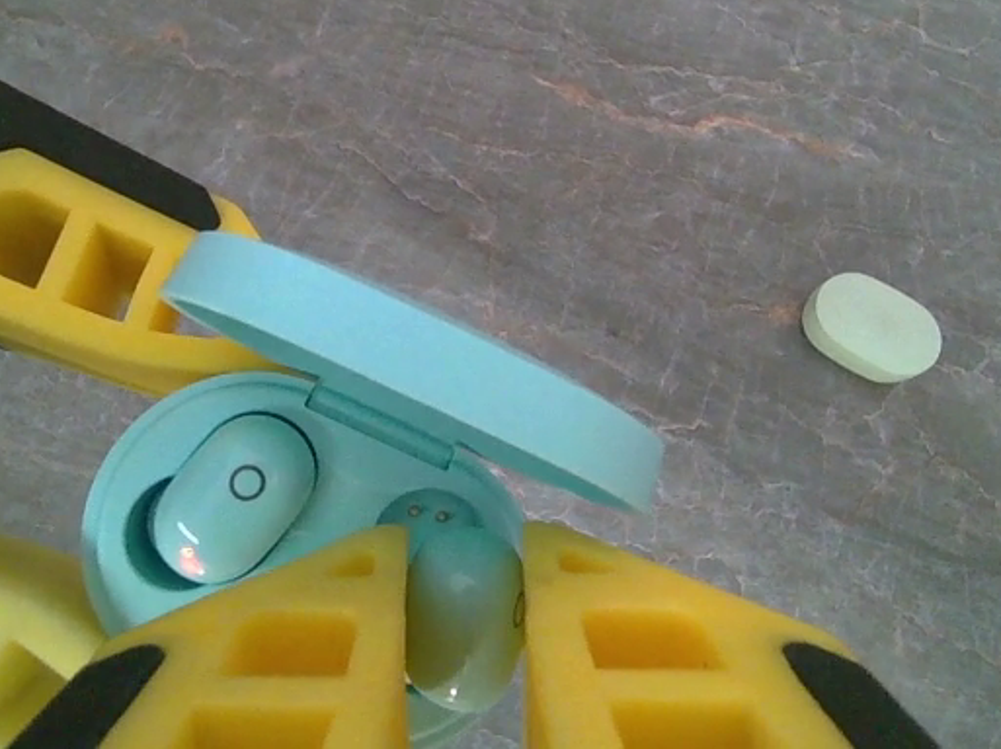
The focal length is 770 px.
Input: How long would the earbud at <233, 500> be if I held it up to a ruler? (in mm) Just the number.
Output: 21
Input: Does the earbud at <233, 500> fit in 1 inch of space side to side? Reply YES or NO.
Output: YES
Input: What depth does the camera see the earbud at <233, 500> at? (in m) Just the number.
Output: 0.090
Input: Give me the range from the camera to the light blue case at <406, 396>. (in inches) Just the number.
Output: 2.7
